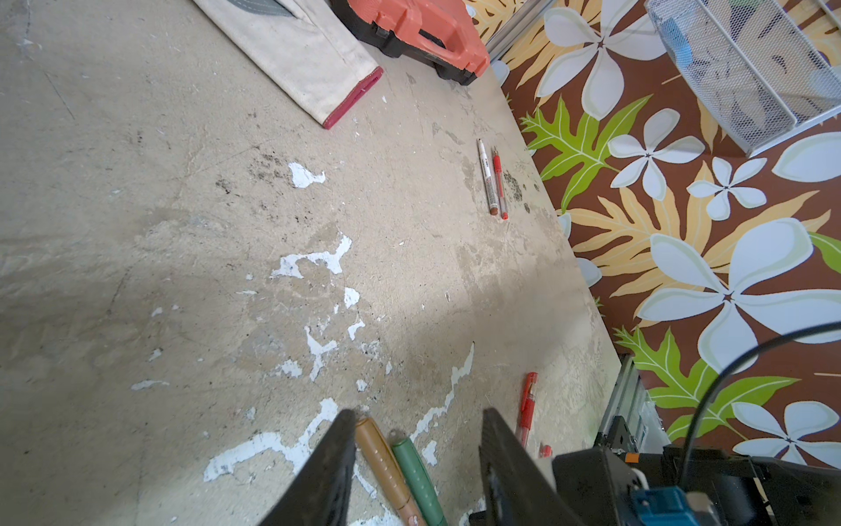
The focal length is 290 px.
How much more must the gripper move forward for its fingers to be level with the dark green pen cap, in cm? Number only. -> 5.5
Please tell me how far I should go up or down in the gripper frame to center on the dark green pen cap. (in cm) -> 12.7 down
